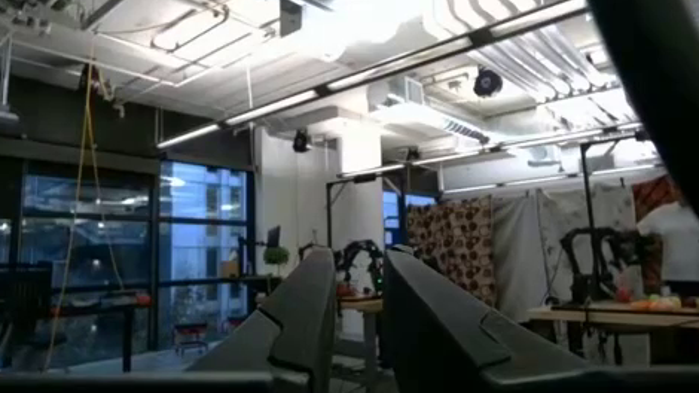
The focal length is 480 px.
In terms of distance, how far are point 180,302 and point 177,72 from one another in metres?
2.196

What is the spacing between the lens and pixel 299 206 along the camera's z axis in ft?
16.664

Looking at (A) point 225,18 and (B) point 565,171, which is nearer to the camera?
(A) point 225,18

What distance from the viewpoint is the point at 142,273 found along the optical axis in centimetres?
438.4

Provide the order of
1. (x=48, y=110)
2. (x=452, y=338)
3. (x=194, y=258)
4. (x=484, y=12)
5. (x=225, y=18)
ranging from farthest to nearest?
1. (x=194, y=258)
2. (x=48, y=110)
3. (x=225, y=18)
4. (x=484, y=12)
5. (x=452, y=338)

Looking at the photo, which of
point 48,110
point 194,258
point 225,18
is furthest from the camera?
point 194,258

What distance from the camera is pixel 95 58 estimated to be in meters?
3.578

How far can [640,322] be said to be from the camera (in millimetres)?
1880

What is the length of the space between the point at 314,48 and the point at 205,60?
41.25 inches

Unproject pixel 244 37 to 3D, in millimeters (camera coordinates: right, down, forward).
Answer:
(-795, -1196, 3579)

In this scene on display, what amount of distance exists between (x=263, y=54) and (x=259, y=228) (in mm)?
1924

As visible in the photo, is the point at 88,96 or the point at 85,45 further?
the point at 88,96

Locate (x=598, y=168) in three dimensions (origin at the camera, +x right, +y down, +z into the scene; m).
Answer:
(2.176, -0.241, 4.332)

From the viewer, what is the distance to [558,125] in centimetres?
472.0

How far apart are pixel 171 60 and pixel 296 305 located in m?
4.063

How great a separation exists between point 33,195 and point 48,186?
0.137 meters

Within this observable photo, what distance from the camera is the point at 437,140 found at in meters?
5.161

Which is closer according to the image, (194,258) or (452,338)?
(452,338)

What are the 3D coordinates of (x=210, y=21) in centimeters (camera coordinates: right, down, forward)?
(-99.1, -124.2, 334.7)

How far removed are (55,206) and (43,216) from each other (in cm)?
12.6

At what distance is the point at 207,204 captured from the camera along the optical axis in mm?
4966

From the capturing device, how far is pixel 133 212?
439.5 centimetres

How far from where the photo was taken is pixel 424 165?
5284 millimetres
